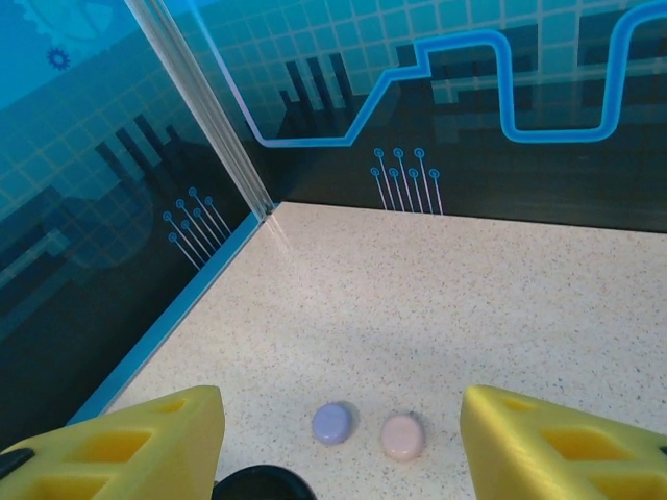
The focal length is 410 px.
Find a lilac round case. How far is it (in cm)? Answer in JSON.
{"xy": [334, 424], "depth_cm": 48.8}
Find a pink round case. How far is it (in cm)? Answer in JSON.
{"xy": [402, 436], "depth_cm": 45.0}
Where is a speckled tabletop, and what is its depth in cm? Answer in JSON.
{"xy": [469, 313], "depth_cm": 55.8}
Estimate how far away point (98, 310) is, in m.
0.697
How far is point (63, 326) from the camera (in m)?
0.654
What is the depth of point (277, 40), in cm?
63.1
